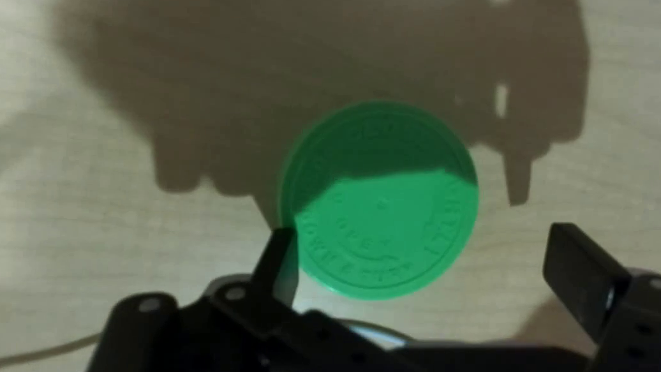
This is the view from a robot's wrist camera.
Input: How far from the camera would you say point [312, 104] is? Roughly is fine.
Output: about 0.17 m
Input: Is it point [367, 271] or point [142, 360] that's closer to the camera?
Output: point [142, 360]
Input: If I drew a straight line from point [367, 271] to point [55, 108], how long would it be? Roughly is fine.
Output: about 0.12 m
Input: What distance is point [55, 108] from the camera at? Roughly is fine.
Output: about 0.16 m
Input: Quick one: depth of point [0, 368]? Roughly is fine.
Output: about 0.17 m
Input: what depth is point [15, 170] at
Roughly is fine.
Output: about 0.16 m
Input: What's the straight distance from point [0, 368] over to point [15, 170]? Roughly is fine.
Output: about 0.07 m
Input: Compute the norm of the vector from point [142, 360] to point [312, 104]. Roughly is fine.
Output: about 0.10 m
